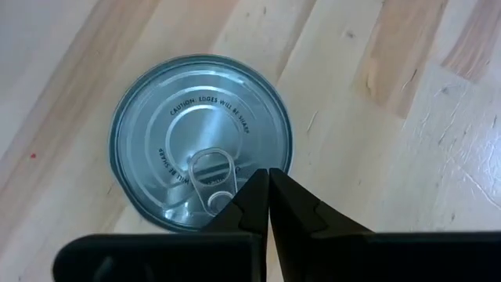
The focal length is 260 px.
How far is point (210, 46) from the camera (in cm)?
16.1
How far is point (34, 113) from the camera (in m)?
0.14
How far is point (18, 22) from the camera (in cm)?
15.1
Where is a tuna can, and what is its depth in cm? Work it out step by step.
Pixel: (200, 131)
Endpoints: (120, 184), (271, 86)
Size in pixels = sqrt((271 - 120)^2 + (184 - 86)^2) = 180 px
Actual size: about 8.8 cm
Distance = focal length * actual size / size in pixels = 260 * 8.8 / 180 = 12.7 cm
